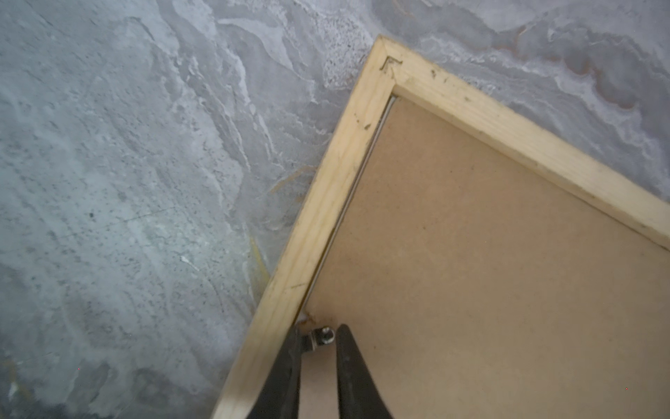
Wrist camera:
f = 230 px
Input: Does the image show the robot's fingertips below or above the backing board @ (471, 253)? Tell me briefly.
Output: In the image, the robot's fingertips are below the backing board @ (471, 253).
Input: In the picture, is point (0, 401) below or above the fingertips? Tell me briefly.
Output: Point (0, 401) appears below the fingertips in the picture.
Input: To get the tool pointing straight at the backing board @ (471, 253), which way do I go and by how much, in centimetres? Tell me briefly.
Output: 7.1 centimeters to the right and 2.1 centimeters up.
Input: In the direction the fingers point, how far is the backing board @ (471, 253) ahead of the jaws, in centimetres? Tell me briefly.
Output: About 2.4 centimeters.
